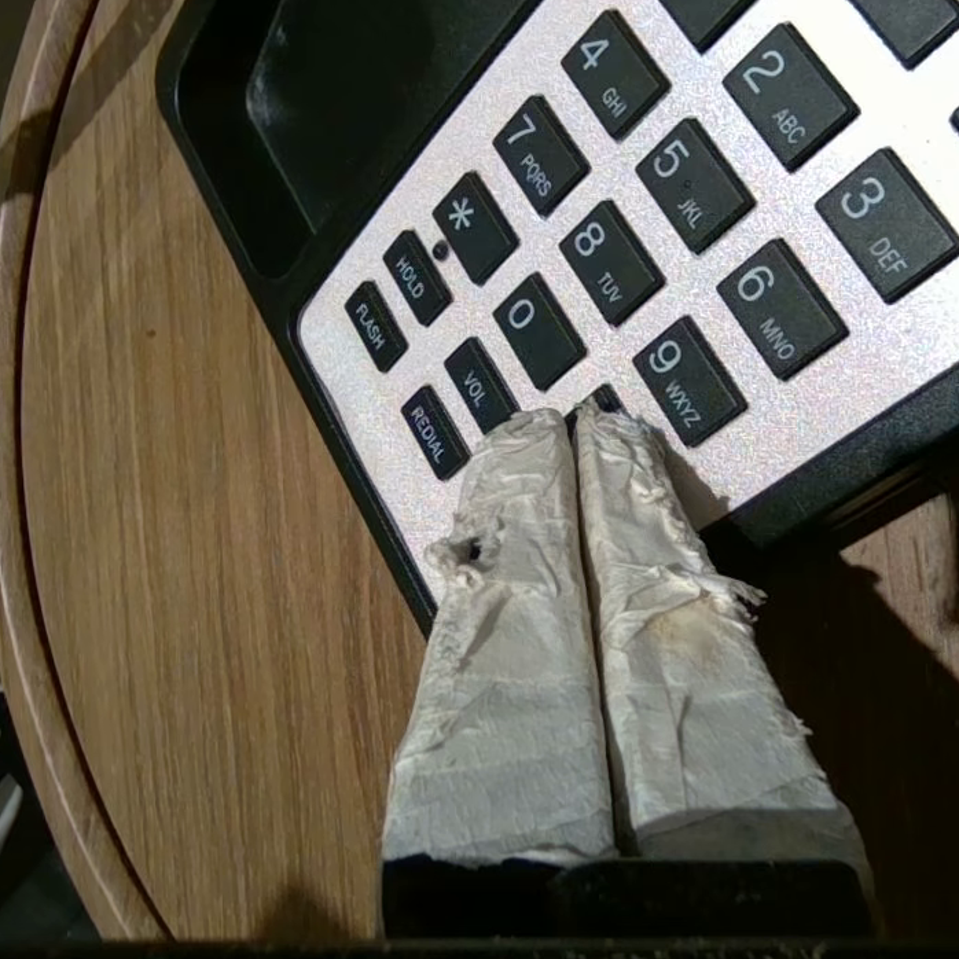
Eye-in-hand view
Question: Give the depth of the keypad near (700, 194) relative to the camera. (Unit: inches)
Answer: 4.7

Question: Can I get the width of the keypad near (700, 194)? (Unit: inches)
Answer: 0.4

